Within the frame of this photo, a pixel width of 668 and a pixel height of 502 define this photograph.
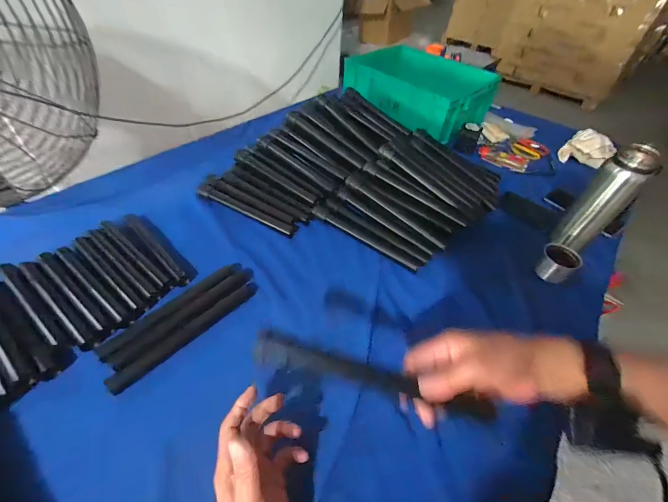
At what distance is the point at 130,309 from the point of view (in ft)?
1.579

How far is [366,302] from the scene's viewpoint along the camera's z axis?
0.530 meters

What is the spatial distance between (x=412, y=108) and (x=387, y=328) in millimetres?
696

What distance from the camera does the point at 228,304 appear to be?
0.508m

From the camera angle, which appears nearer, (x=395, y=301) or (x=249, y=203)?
(x=395, y=301)

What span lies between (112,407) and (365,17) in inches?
74.45

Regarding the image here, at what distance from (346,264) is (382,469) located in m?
0.325

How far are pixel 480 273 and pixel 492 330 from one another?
131mm

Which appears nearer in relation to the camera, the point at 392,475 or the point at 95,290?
the point at 392,475

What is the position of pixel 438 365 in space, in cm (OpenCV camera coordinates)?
(10.9, 11.9, 31.6)

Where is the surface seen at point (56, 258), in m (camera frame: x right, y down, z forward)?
(-0.495, 0.014, 0.537)

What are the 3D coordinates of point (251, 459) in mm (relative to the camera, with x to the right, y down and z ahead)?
(-71, 179, 258)

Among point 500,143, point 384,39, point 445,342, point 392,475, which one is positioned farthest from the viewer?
point 384,39

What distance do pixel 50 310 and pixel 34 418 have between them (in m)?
0.164

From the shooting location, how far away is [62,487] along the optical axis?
330 millimetres

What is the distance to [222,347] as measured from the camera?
1.560 ft

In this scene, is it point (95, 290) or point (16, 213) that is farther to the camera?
point (16, 213)

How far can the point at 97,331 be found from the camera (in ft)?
1.494

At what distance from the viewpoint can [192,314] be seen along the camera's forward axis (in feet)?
1.585

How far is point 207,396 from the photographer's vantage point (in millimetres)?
440

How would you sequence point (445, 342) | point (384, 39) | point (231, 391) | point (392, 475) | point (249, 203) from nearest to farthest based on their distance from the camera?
point (445, 342), point (392, 475), point (231, 391), point (249, 203), point (384, 39)

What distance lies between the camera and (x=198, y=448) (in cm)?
40.3

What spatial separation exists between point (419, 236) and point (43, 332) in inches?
25.06
